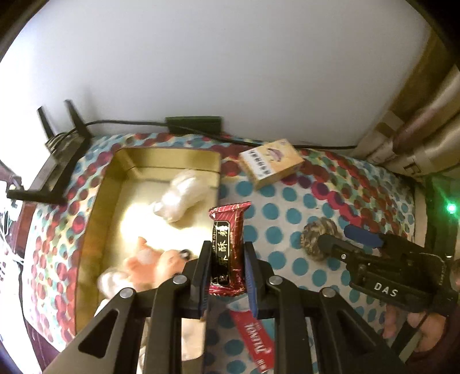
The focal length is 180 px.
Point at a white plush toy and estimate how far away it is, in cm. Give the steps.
Location: (181, 199)
Edge pixels: (161, 217), (201, 175)
Size in pixels = √((201 − 161)² + (217 − 175)²) = 58 px
Actual size ≈ 7.0 cm
Distance from the camera = focal length × actual size ÷ size in pixels = 180 × 7.0 ÷ 58 = 21.7 cm
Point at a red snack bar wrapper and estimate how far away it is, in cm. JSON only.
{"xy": [228, 230], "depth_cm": 11.2}
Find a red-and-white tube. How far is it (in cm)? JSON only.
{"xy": [255, 339], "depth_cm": 16.2}
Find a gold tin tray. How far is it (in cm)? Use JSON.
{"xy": [121, 178], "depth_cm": 23.3}
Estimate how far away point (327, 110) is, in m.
0.244
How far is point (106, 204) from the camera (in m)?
0.200
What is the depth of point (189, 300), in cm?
6.2
